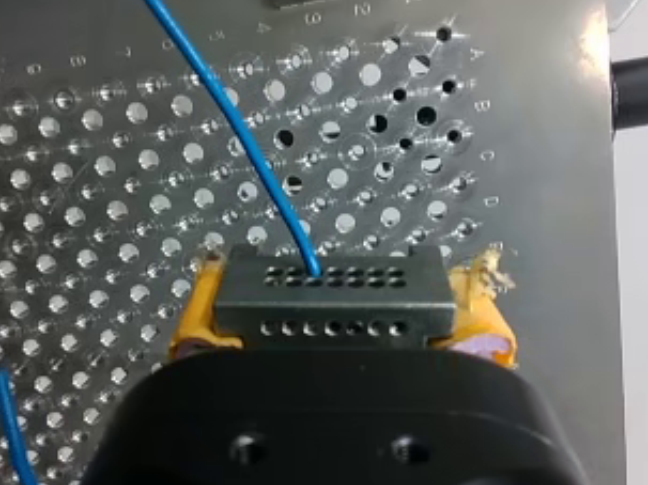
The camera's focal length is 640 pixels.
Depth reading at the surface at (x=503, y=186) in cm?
27.0 centimetres
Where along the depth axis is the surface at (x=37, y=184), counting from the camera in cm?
29.0 centimetres
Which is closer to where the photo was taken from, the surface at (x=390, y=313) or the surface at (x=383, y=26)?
the surface at (x=390, y=313)
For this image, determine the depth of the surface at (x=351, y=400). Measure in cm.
7.9 centimetres
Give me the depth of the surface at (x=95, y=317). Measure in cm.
30.6 centimetres
